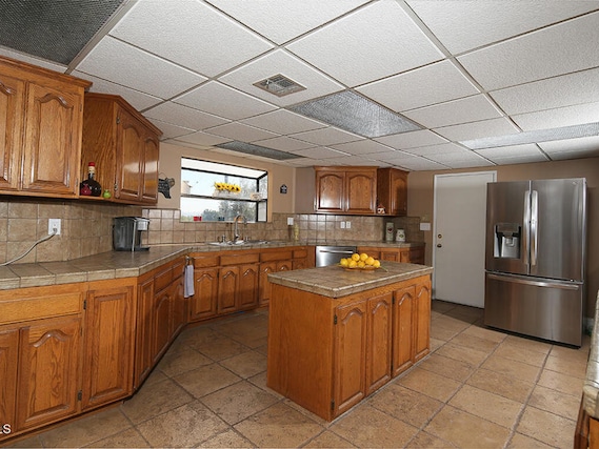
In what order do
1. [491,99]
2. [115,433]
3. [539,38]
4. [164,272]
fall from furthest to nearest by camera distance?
[164,272] > [491,99] > [115,433] > [539,38]

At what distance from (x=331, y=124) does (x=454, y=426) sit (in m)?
2.57

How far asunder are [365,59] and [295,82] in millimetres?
536

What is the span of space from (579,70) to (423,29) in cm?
111

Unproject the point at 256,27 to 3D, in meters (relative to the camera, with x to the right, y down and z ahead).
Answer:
(-0.21, -0.96, 1.59)

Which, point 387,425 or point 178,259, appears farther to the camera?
point 178,259

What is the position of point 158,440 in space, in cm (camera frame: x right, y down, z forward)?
(-81, 124, 187)

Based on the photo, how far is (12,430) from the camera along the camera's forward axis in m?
1.77

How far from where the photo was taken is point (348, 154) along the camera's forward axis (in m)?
4.44

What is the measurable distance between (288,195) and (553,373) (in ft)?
13.3

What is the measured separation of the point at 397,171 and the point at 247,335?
3.64 metres

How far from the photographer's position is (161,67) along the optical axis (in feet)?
6.68

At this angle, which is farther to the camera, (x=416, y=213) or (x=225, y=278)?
(x=416, y=213)

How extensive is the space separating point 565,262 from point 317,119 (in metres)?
3.10

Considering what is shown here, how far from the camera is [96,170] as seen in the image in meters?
2.49

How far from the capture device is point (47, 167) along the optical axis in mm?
2137

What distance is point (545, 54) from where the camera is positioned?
5.73 ft

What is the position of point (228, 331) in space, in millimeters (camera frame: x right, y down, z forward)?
(-795, 1212, 3678)

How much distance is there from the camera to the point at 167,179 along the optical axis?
4.07 meters

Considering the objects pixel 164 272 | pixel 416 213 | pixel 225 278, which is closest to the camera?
pixel 164 272

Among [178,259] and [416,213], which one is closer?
[178,259]

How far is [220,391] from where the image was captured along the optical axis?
2.41 metres

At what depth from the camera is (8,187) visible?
6.52 ft
